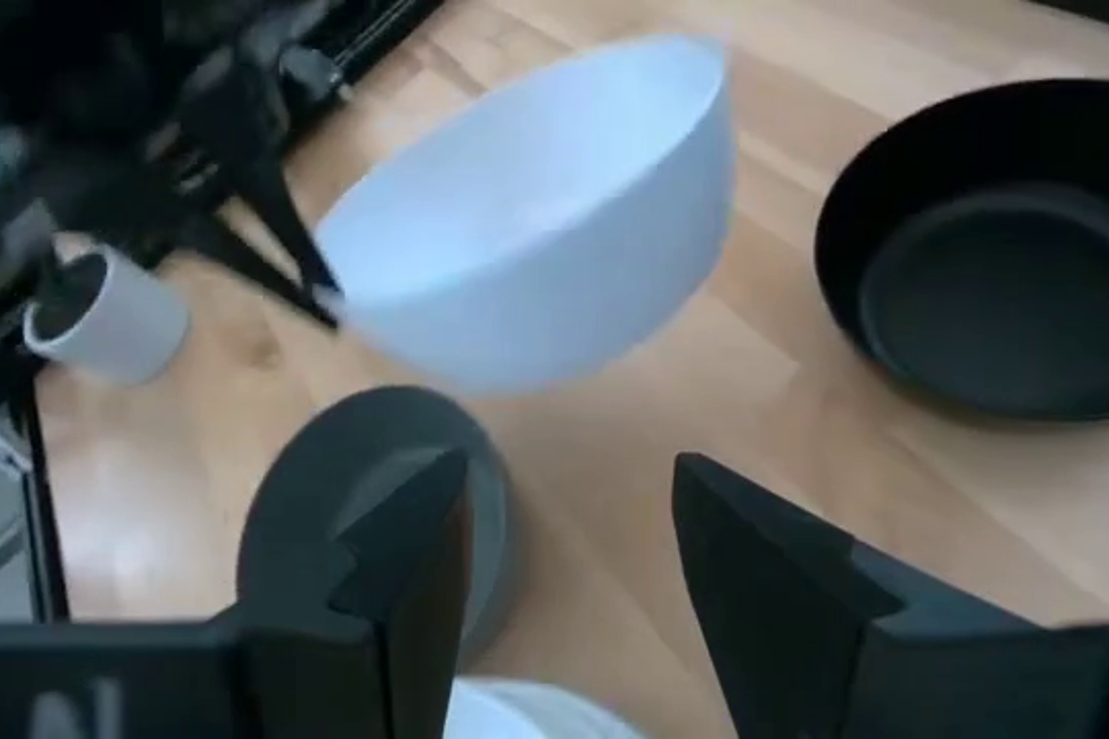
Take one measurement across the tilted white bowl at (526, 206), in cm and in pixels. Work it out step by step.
True size ≈ 13.3 cm
Edges: (342, 293), (733, 163)
Size in the image = √((733 - 342)² + (293 - 163)²) = 412 px
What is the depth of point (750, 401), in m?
0.340
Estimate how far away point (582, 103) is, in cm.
27.7
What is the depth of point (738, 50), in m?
0.448
